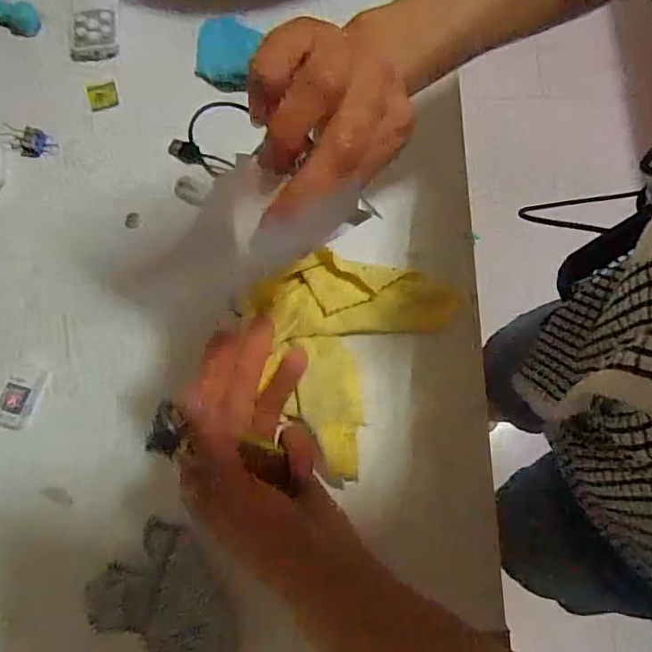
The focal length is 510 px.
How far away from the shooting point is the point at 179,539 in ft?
1.209

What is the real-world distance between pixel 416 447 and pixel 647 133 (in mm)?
331

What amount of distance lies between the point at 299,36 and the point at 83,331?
30.7cm

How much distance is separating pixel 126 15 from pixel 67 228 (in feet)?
0.700

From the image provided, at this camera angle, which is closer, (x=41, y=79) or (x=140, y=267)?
(x=140, y=267)

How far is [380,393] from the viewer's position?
389 millimetres

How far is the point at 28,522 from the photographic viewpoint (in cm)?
38.8

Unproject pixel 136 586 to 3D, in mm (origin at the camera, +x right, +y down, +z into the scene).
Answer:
(-127, 176, 351)

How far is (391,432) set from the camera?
378 mm

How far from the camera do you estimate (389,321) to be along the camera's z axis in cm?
40.6

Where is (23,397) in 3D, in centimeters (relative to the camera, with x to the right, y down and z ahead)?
(-22.9, 5.5, 40.6)

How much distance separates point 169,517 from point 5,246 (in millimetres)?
270

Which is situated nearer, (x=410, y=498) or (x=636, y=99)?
(x=410, y=498)

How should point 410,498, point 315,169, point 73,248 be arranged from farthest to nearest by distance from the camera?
1. point 73,248
2. point 410,498
3. point 315,169

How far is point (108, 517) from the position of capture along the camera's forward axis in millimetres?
388

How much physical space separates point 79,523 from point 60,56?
0.423 m

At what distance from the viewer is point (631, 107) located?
41.8cm

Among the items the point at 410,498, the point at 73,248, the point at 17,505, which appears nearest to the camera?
the point at 410,498

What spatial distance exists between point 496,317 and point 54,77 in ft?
1.876

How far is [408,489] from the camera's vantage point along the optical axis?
1.174 ft

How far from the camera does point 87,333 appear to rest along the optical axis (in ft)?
1.401

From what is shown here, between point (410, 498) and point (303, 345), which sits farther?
point (303, 345)

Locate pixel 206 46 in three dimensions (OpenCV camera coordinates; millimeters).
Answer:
(-103, -245, 466)
